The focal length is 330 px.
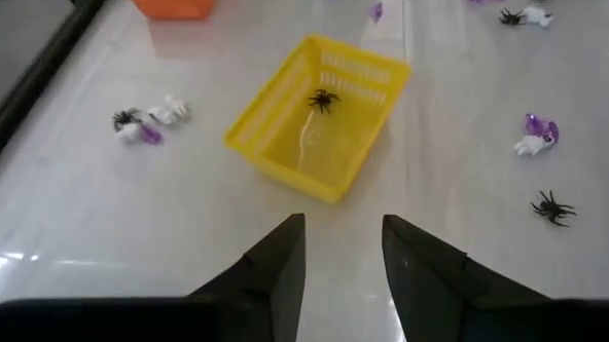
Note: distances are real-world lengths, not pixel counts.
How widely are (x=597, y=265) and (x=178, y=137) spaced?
0.395m

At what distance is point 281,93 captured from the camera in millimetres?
327

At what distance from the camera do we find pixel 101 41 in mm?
447

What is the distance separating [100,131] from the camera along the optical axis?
1.204 ft

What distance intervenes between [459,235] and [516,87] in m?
0.192

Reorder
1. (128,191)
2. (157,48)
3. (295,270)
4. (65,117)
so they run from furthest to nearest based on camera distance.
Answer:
(157,48), (65,117), (128,191), (295,270)

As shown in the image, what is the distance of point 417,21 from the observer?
42.0 centimetres

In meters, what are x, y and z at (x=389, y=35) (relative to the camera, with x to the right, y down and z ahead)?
(0.106, -0.169, 0.410)

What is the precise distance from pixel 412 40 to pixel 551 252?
27.5cm

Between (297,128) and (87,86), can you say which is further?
(87,86)

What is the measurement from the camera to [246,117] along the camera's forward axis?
0.955ft

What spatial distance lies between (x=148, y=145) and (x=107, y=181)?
0.172 ft

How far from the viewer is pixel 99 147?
0.355m

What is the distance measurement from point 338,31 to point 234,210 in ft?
0.873

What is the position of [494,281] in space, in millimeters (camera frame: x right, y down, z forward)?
(37, 21, 63)

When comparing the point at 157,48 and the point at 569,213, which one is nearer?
the point at 569,213

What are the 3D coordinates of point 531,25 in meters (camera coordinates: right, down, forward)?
(0.281, -0.181, 0.400)

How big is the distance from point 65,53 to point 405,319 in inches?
20.52

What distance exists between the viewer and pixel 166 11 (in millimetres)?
448

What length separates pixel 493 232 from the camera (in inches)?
10.85

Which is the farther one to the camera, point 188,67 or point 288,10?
point 288,10

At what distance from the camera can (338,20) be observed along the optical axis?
433mm

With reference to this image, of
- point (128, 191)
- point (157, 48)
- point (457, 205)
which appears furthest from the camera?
point (157, 48)
